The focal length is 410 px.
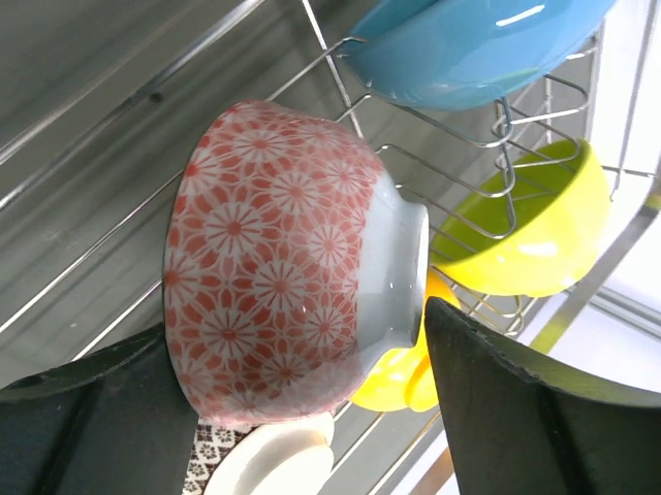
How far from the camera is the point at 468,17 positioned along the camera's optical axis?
0.117 metres

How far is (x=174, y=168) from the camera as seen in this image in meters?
0.174

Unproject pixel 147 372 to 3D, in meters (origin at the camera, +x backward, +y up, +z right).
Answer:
(-0.092, -0.028, -0.042)

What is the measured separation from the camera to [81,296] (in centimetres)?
17.3

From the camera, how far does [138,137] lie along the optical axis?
16.0cm

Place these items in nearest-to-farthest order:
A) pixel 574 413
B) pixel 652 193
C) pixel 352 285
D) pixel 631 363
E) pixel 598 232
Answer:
pixel 574 413 < pixel 352 285 < pixel 598 232 < pixel 652 193 < pixel 631 363

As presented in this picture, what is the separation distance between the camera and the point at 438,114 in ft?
0.852

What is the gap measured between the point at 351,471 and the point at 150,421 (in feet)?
1.366

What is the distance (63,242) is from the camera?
16.0cm

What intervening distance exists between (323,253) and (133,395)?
51 millimetres

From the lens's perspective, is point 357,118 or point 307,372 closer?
point 307,372

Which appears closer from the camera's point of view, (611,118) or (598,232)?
(598,232)

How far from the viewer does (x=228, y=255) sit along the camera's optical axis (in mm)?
89

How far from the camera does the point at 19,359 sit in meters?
0.168

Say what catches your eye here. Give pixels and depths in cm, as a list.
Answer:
- pinkish-red bowl [274,259]: 9.0 cm

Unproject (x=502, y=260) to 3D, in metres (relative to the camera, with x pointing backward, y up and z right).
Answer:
(-0.220, -0.005, 0.094)

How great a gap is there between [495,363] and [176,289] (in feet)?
0.237

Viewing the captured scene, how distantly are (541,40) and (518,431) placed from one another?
0.114 metres
